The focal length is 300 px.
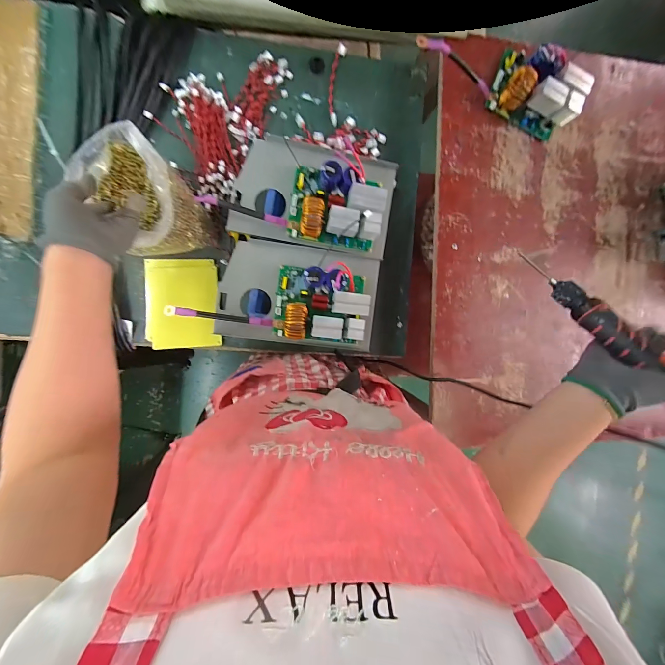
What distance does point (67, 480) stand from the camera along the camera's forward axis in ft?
0.833

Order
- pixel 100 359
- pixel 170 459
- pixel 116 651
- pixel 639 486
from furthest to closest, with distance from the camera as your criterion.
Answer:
pixel 639 486 → pixel 100 359 → pixel 170 459 → pixel 116 651

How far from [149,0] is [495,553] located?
0.949 m

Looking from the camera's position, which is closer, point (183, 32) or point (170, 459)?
point (170, 459)

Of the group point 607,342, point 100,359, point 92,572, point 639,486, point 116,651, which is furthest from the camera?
point 639,486

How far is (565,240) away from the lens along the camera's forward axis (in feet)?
2.030

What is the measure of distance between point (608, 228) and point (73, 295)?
0.916 m

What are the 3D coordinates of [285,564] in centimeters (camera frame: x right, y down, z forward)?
(-2.6, 12.8, 16.8)

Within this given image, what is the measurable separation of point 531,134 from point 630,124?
0.232 m

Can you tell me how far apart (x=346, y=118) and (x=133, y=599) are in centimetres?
73.1

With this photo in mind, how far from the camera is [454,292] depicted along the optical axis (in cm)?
59.5

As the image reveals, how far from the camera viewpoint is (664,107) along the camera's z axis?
0.636 meters

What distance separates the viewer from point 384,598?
6.49 inches

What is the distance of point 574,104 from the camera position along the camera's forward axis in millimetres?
534

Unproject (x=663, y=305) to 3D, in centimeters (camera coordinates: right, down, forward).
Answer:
(72.2, -5.9, 66.3)

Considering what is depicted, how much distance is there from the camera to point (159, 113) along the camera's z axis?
1.842 feet

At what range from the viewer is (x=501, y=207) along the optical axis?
23.63 inches

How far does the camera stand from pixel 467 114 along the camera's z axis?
581 millimetres

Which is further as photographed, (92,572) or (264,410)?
(264,410)

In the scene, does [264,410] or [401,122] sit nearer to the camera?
[264,410]

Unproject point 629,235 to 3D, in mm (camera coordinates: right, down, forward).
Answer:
(629, -206, 644)

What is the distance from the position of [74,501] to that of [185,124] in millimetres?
620

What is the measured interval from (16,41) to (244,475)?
0.837 metres
